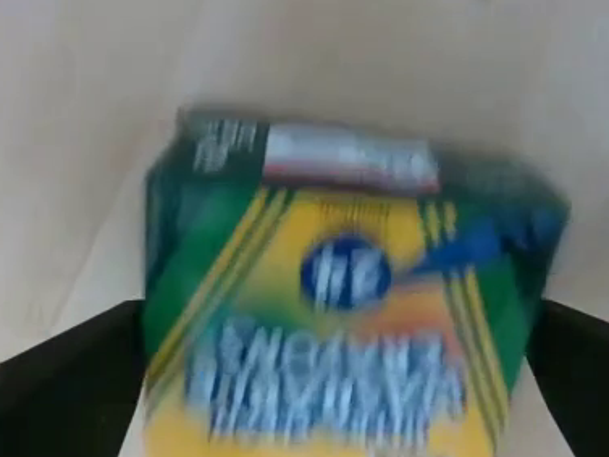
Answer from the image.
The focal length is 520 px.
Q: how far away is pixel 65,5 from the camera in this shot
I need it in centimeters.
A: Looks like 9.7 cm.
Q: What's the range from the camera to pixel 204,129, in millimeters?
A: About 100 mm from the camera.
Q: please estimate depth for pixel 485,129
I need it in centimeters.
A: 10.5 cm.
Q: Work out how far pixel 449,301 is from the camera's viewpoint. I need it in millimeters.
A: Maybe 89 mm.
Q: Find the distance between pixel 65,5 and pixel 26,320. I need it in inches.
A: Just about 2.8 in.
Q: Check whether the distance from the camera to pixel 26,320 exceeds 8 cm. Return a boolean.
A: true
